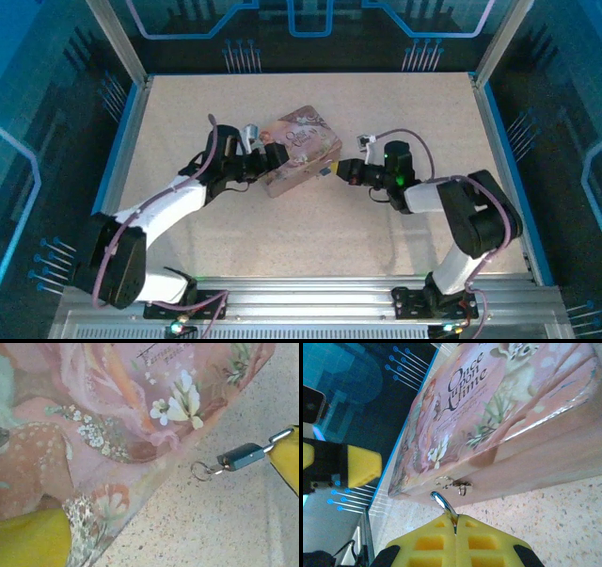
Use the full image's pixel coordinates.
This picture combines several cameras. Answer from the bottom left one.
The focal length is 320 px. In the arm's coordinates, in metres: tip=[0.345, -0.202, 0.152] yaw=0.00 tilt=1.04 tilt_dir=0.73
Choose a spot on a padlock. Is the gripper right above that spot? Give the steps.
Padlock: pixel (240, 455)
Spot straight below the gripper: (93, 506)
Offset right in the image: about 0.107 m
Offset up in the image: about 0.020 m
Image right, in the arm's axes = (cos(yaw), sin(yaw)) = (cos(0.00), sin(0.00)) = (1.000, 0.000)
Image up, in the arm's axes = (-sin(yaw), cos(yaw)) = (0.000, 1.000)
Move = offset right * image right + offset up * image up = 0.107 * (1.000, 0.000) + 0.020 * (0.000, 1.000) = (0.107, 0.020) m
New position = tip + move = (0.345, -0.202) + (0.107, 0.020) = (0.452, -0.182) m
Distance to move = sqrt(0.107^2 + 0.020^2) = 0.109 m
Lined up (within 0.02 m)? 0.109 >= 0.02, so no
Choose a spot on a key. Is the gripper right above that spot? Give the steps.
Key: pixel (201, 471)
Spot straight below the gripper: (93, 506)
Offset right in the image: about 0.170 m
Offset up in the image: about 0.004 m
Image right, in the arm's axes = (cos(yaw), sin(yaw)) = (cos(0.00), sin(0.00)) = (1.000, 0.000)
Image up, in the arm's axes = (-sin(yaw), cos(yaw)) = (0.000, 1.000)
Move = offset right * image right + offset up * image up = 0.170 * (1.000, 0.000) + 0.004 * (0.000, 1.000) = (0.170, 0.004) m
New position = tip + move = (0.345, -0.202) + (0.170, 0.004) = (0.515, -0.198) m
Distance to move = sqrt(0.170^2 + 0.004^2) = 0.170 m
Lined up (within 0.02 m)? 0.170 >= 0.02, so no
